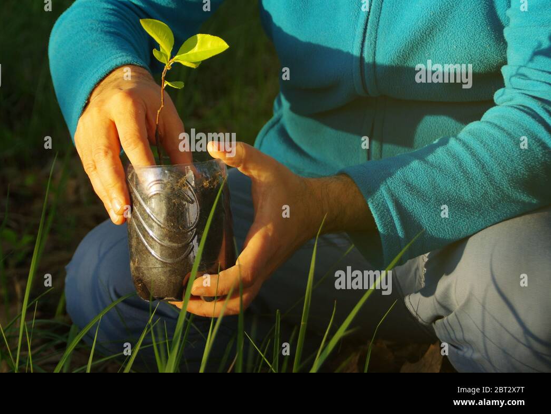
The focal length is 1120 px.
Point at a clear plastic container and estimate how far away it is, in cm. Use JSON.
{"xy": [177, 225], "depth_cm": 94.2}
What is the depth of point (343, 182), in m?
1.025
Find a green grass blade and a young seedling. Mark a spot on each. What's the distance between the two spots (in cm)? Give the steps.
Green grass blade: pixel (33, 266), depth: about 98.7 cm
Young seedling: pixel (182, 57), depth: about 89.8 cm
Difference across the image: about 22.0 cm
Depth difference = 98.7 - 89.8 = 8.9 cm
Straight-line distance = sqrt(difference across the image^2 + depth difference^2) = sqrt(22.0^2 + 8.9^2) = 23.7 cm
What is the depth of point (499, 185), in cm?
102.2
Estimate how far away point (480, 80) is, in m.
1.165
